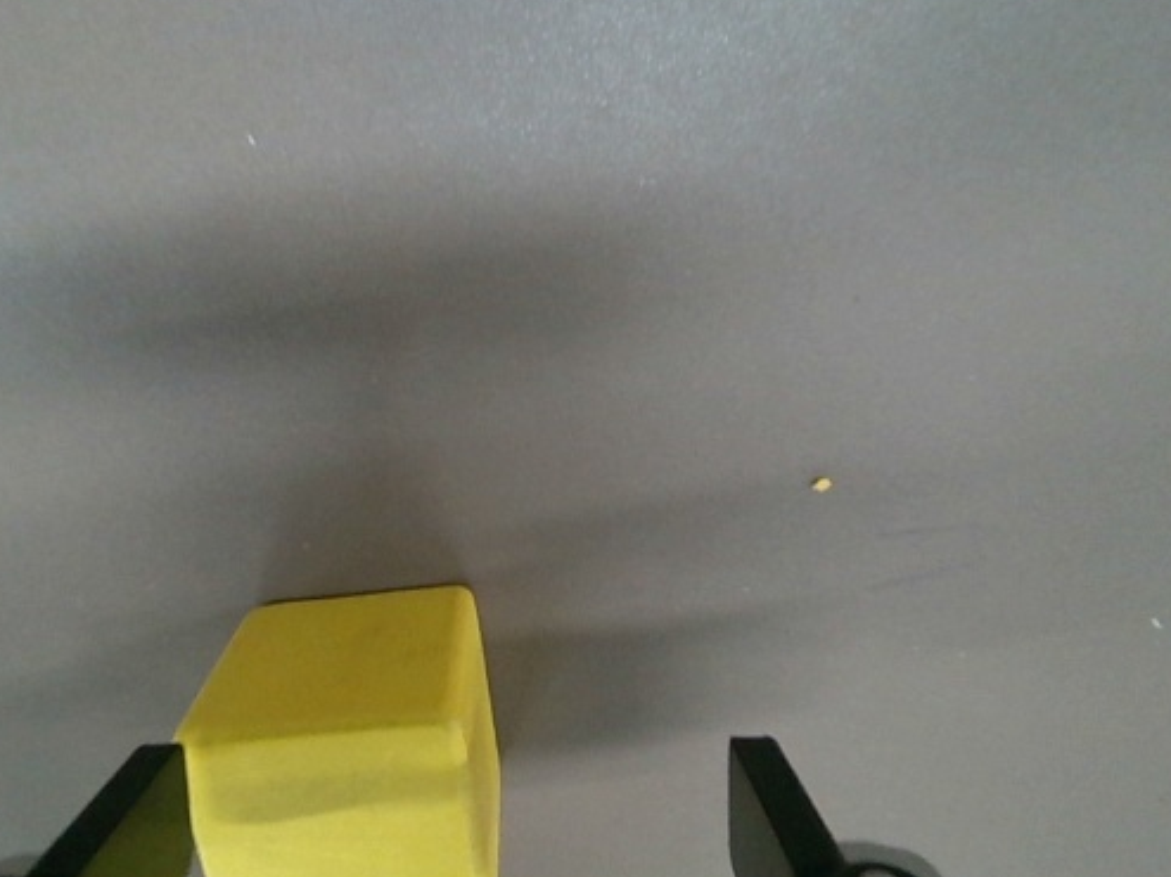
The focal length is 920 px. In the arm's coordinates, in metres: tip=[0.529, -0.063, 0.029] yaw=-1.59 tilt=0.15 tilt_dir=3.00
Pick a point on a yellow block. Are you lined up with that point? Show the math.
Yellow block: pixel (361, 776)
Spot straight below the gripper: (459, 757)
Error right in the picture ≈ -0.015 m
Error up in the picture ≈ 0.005 m, ignoring height (the point only appears below the landing spot because of the viewpoint)
Picture right, in the arm's axes = (cos(yaw), sin(yaw)) = (cos(-1.59), sin(-1.59)) = (-0.019, -1.000)
Picture up, in the arm's axes = (-sin(yaw), cos(yaw)) = (1.000, -0.019)
Move = error right * picture right + error up * picture up = -0.015 * (-0.019, -1.000) + 0.005 * (1.000, -0.019) = (0.005, 0.015) m
Target = tip + move = (0.529, -0.063) + (0.005, 0.015) = (0.534, -0.048) m
Length of the move = sqrt(0.005^2 + 0.015^2) = 0.016 m
Lined up (within 0.02 m)? 0.016 < 0.02, so yes
